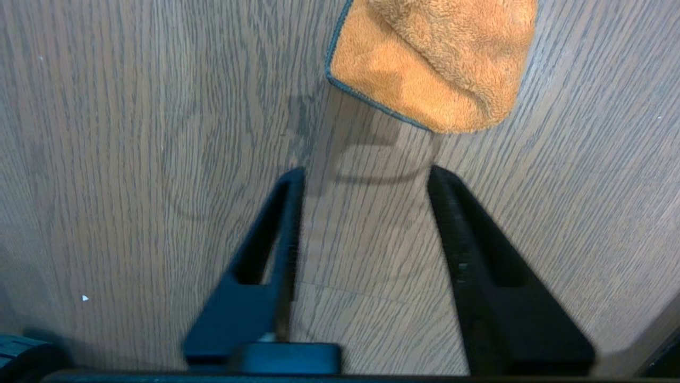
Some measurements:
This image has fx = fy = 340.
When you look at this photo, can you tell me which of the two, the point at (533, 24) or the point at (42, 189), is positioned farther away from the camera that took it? point at (42, 189)
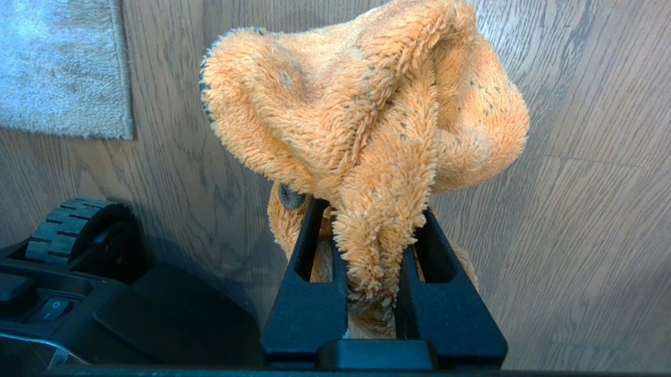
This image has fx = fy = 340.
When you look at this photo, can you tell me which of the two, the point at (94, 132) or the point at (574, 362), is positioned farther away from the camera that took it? point at (574, 362)
